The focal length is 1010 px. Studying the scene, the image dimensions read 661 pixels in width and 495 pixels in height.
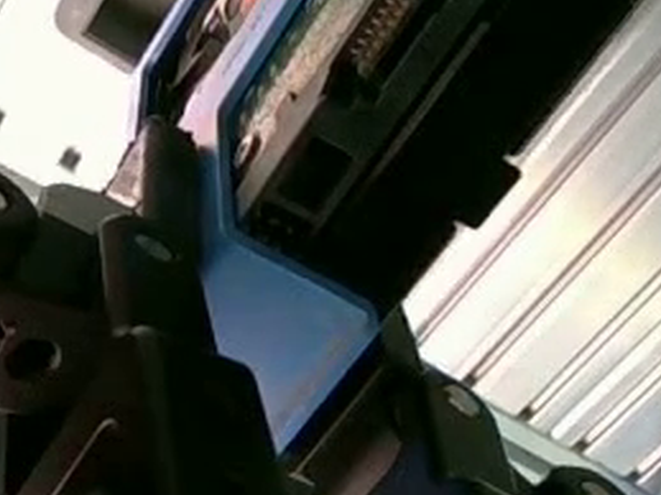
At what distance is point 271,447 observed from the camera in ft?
0.296

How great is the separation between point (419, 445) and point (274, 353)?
25 mm

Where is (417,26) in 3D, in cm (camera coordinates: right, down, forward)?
(1.0, -2.6, 12.5)

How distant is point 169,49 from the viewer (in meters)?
0.226

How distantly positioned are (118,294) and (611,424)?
0.501 metres

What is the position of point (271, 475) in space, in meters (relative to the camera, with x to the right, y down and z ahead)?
(-0.005, 0.020, 0.087)

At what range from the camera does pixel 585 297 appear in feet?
1.722

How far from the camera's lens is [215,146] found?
0.149 m

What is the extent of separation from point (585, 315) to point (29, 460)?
45.5 centimetres

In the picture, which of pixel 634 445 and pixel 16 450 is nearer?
pixel 16 450

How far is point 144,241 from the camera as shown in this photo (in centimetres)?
11.4

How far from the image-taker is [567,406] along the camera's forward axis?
556mm

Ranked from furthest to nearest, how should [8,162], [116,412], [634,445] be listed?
[634,445]
[8,162]
[116,412]

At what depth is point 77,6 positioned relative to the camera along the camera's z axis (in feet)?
1.328

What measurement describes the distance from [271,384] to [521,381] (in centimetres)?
42.6

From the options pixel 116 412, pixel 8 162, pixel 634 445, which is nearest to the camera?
pixel 116 412

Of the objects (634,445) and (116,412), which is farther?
(634,445)

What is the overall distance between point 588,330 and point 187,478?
0.475 meters

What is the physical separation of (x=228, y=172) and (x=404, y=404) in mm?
41

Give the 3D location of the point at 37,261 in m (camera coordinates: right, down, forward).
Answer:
(-0.032, 0.001, 0.108)

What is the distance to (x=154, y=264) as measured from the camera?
4.39 inches

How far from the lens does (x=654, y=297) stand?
52.8 cm
